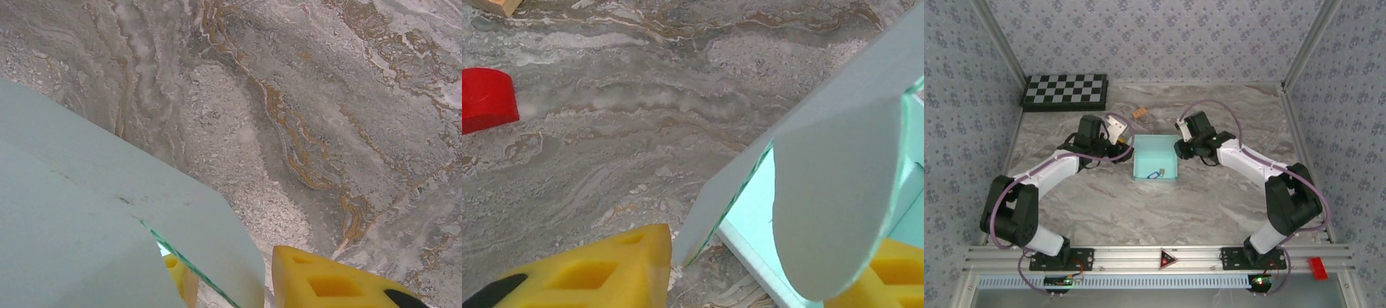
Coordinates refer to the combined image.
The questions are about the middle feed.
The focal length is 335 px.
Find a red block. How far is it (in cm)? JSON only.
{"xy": [483, 100], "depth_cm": 19.0}
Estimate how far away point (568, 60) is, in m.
0.228
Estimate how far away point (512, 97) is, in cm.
20.6
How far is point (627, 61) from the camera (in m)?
0.237
